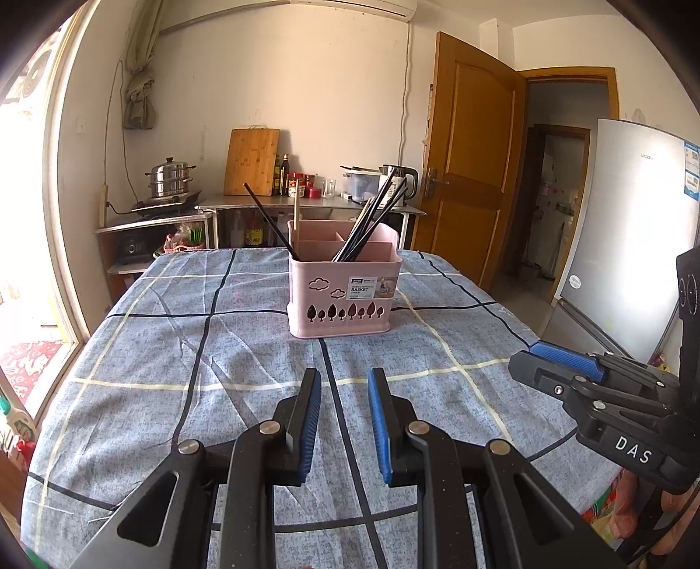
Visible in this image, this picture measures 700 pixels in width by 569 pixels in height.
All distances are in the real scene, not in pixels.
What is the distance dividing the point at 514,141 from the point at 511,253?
5.833ft

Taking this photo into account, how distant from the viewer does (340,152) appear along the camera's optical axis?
1548 millimetres

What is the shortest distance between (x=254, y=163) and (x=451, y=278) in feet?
4.575

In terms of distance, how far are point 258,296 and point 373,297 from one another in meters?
0.201

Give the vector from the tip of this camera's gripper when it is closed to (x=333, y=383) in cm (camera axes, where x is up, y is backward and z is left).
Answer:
(-5.2, -16.4, 1.5)

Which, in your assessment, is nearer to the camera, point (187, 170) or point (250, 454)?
point (250, 454)

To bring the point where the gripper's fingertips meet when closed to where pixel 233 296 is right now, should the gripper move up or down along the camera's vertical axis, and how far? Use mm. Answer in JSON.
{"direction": "up", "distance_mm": 52}

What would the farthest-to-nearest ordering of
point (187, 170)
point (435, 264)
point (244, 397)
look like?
point (187, 170), point (435, 264), point (244, 397)

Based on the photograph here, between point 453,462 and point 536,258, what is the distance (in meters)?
4.018

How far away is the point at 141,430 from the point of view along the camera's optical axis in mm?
191

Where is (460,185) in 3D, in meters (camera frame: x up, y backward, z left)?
(0.761, -1.459, -0.717)

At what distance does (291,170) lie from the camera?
1.539 metres

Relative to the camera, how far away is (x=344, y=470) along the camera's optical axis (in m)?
0.204

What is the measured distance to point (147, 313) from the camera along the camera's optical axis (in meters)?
0.359

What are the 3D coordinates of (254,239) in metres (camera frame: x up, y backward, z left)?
(0.418, -1.568, 0.572)

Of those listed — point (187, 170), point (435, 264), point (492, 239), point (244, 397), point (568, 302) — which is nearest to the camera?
point (244, 397)

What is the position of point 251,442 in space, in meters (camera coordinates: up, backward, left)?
(-0.041, -0.071, 0.029)

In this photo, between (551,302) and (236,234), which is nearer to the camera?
(236,234)

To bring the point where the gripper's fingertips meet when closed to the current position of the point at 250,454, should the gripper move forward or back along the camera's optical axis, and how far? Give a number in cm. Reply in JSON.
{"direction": "back", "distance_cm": 6.6}

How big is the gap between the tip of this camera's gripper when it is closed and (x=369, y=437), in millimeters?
142

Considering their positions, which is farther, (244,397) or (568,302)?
(568,302)

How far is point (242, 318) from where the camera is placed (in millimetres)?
383

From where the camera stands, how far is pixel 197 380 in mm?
267

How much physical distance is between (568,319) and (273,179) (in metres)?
1.693

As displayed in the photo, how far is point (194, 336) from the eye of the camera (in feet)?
1.090

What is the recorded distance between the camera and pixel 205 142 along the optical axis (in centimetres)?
129.9

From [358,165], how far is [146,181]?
1.446 meters
